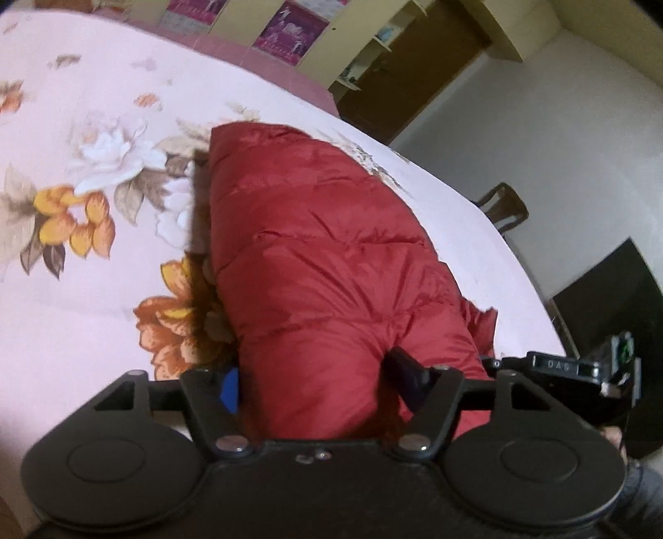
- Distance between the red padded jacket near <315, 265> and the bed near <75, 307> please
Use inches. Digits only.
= 4.7
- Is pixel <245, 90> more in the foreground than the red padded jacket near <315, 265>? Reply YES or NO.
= NO
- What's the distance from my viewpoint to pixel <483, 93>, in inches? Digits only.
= 92.3
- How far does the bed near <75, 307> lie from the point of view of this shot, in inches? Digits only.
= 4.5
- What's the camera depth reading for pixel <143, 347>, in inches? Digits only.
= 5.1
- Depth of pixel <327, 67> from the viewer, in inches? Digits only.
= 76.6
